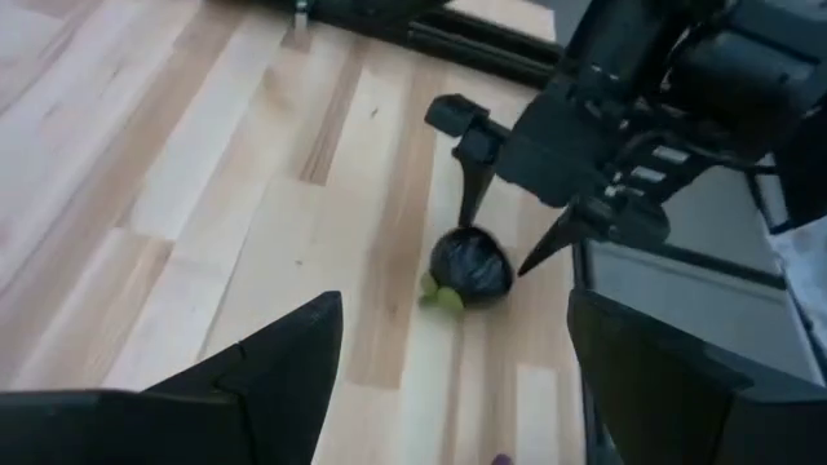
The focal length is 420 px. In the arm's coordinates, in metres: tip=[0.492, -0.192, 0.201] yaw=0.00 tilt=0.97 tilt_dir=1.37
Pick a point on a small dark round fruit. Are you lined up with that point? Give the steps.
Small dark round fruit: at (472, 266)
Where the gripper would land if it went straight down: (348, 430)
Offset right in the image ≈ 0.070 m
Offset up in the image ≈ 0.102 m
Image right, in the arm's axes = (cos(yaw), sin(yaw)) = (cos(0.00), sin(0.00)) = (1.000, 0.000)
Image up, in the arm's axes = (-sin(yaw), cos(yaw)) = (0.000, 1.000)
Move = offset right × image right + offset up × image up = 0.070 × (1.000, 0.000) + 0.102 × (0.000, 1.000) = (0.070, 0.102) m
New position = tip + move = (0.492, -0.192) + (0.070, 0.102) = (0.562, -0.090) m
Distance to move = √(0.070² + 0.102²) = 0.124 m
Lined up (within 0.02 m)? 0.124 ≥ 0.02, so no
